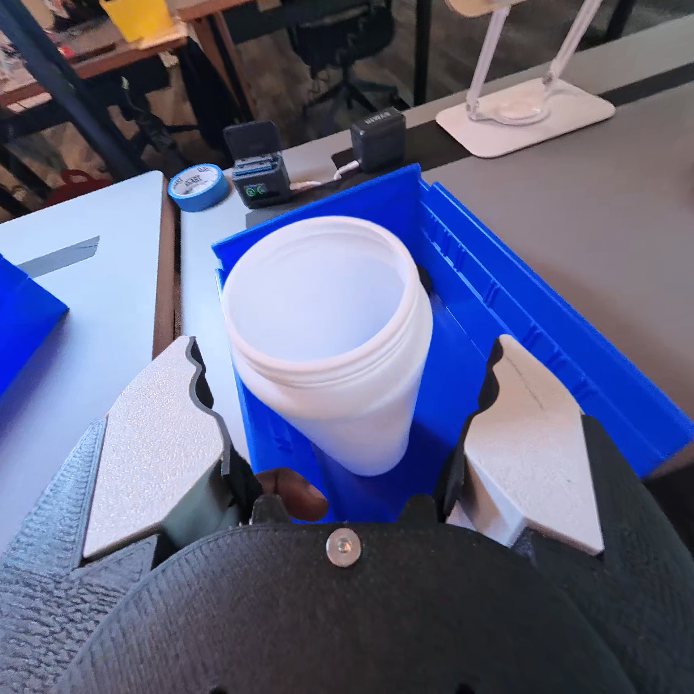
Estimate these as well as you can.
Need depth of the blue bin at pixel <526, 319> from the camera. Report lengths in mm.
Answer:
~214 mm
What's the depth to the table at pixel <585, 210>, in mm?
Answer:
~354 mm
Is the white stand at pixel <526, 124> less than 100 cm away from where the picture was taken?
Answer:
yes
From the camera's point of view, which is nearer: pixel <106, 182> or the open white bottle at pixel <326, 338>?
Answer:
the open white bottle at pixel <326, 338>
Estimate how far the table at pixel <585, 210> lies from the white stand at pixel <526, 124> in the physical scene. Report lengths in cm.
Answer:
~20.4 cm
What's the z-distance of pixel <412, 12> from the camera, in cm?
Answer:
~279.7 cm
